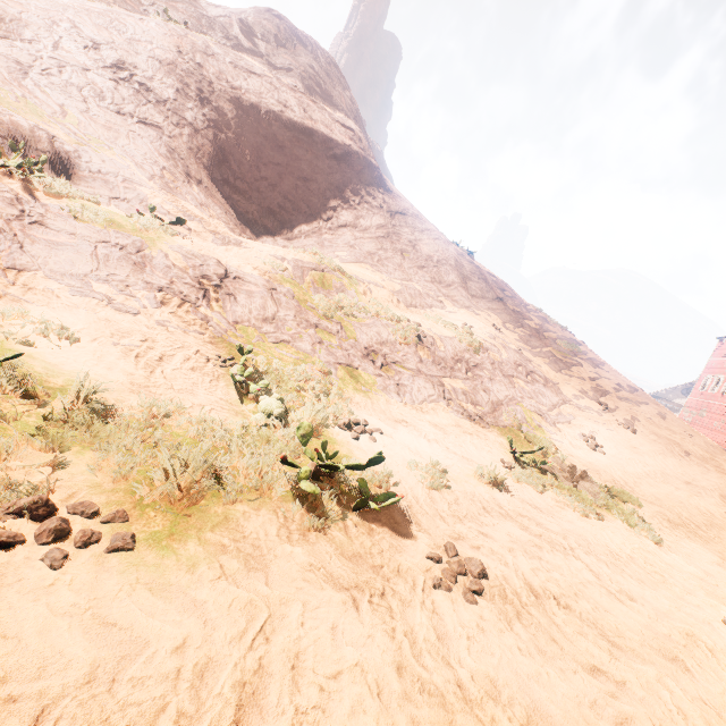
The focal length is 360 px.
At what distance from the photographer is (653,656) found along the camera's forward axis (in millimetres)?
3180

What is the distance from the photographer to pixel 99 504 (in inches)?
98.4

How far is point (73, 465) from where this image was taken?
276 cm

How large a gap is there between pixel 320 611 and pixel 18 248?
6200mm

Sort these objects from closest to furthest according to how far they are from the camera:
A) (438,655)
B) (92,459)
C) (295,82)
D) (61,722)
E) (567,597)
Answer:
(61,722), (438,655), (92,459), (567,597), (295,82)

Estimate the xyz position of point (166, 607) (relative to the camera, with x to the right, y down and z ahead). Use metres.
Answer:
(-1.09, 1.35, 2.00)

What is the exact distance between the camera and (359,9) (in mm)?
70938

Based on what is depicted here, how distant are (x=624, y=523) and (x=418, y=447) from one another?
397 centimetres

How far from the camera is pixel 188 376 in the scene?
16.1ft

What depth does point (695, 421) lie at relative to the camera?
31.9 meters

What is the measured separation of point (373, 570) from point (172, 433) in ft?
7.72

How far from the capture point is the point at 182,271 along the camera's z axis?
6617 millimetres

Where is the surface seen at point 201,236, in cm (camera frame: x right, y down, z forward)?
(-396, -310, 890)

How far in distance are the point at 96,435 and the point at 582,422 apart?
40.4ft

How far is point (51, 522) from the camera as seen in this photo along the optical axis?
2.13 metres

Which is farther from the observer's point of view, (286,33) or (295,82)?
(286,33)

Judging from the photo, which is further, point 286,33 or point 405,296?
point 286,33

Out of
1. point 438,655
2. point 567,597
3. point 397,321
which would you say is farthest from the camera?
point 397,321

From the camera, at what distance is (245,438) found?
3.93m

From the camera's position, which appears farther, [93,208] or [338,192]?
[338,192]

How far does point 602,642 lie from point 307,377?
492 centimetres

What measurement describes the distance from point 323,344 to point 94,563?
5752 millimetres

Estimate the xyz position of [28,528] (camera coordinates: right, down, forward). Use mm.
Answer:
(-1957, 967, 2127)
